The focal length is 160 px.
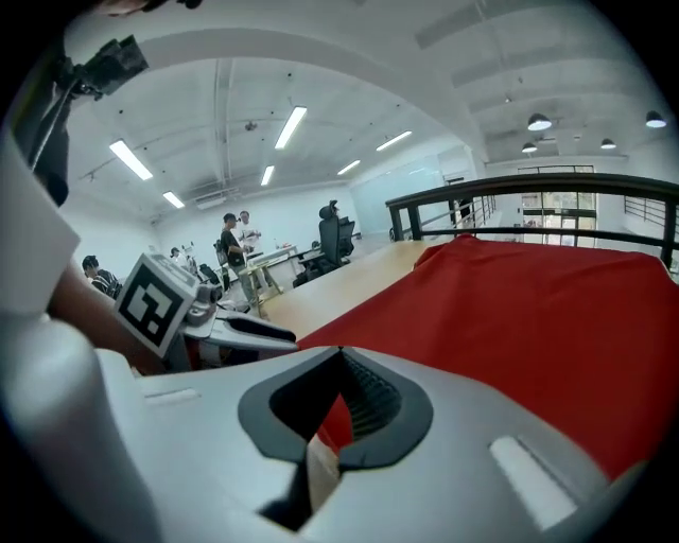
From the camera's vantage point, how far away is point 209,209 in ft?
14.81

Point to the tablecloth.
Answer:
(529,319)

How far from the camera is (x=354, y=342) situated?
270mm

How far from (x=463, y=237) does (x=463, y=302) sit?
1.541 feet

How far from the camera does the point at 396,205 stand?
0.97m

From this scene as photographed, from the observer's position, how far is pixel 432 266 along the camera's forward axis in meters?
0.44

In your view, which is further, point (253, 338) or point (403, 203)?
point (403, 203)

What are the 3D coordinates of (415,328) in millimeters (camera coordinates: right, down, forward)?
(131, 106, 262)

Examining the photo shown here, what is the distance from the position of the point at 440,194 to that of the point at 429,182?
5.08m

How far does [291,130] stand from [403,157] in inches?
166.27

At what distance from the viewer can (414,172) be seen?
15.467 ft

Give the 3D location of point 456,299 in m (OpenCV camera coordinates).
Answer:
(0.240, 0.064, 0.290)

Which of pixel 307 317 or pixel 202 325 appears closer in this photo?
pixel 202 325

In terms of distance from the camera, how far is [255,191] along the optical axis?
509.5 centimetres

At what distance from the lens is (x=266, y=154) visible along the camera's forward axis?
3999mm

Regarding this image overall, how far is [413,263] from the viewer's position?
0.56 meters

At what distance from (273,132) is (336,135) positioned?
197.8cm

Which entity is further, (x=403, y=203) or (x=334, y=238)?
(x=334, y=238)
